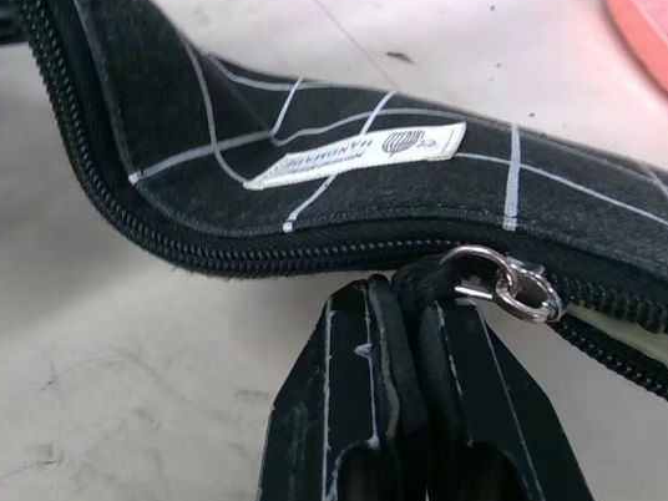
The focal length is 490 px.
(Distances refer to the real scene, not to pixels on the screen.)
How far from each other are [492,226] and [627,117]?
22.2cm

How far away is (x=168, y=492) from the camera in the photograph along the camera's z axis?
13.8 cm

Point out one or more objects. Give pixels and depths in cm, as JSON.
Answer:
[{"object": "small white label", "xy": [360, 151], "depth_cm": 10.6}]

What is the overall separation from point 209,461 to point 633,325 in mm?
117

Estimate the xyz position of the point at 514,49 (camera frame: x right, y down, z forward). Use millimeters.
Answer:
(99, -111, 264)

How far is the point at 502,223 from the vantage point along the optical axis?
81 mm

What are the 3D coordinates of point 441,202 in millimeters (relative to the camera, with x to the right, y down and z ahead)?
(19, -8, 85)

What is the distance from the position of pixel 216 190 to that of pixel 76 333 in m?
0.086

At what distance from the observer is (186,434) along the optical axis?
0.146 m

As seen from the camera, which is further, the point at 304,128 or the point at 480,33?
the point at 480,33

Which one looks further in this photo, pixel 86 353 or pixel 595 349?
pixel 86 353

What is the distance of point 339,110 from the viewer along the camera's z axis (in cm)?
13.4

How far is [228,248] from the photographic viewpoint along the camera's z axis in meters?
0.090

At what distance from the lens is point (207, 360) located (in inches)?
6.21

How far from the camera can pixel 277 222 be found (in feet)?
0.302

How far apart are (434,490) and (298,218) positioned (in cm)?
5.0

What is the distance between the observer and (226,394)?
0.153 m

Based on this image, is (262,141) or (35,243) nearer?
(262,141)
